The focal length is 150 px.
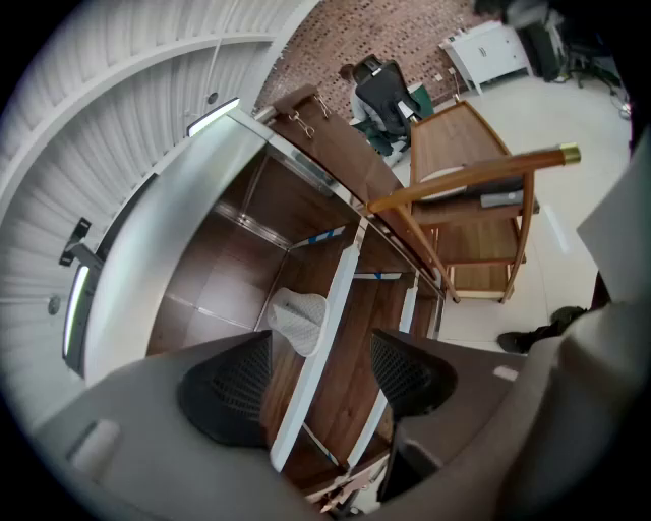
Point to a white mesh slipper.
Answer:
[300,316]

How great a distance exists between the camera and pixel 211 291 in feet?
1.48

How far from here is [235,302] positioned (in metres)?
0.50

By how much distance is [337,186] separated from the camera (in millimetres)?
255

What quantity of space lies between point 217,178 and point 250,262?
1.412 ft

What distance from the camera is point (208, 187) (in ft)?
0.47

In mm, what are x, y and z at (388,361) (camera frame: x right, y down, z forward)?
(33, 56, 70)

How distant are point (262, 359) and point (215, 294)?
1.741 ft

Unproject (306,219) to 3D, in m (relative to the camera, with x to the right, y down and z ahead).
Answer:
(-0.053, -0.104, 0.398)

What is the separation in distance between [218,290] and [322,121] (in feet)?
1.95

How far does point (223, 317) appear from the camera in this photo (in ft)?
1.53

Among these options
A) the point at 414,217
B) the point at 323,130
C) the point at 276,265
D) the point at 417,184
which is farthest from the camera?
the point at 276,265

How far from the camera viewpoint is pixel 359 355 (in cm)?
47.6

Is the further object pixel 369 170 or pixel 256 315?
pixel 256 315

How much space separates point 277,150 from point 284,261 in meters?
0.45

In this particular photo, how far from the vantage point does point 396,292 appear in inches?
19.79

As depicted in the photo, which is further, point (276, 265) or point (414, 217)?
point (276, 265)

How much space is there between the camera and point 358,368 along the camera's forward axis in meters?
0.45
